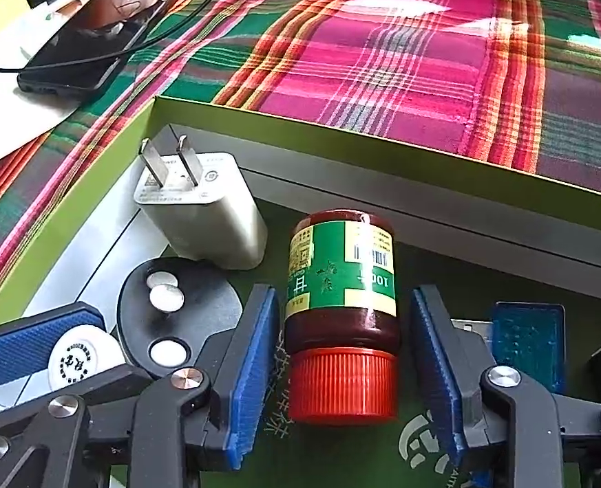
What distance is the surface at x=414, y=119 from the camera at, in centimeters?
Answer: approximately 17.4 centimeters
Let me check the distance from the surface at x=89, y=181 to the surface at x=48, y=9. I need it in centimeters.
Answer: approximately 23.3 centimeters
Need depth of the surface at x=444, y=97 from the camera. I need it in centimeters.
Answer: approximately 17.9 centimeters
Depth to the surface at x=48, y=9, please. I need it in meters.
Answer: approximately 0.260 meters
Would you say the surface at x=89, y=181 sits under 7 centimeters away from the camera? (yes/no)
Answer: no
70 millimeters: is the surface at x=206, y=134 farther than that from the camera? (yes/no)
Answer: yes
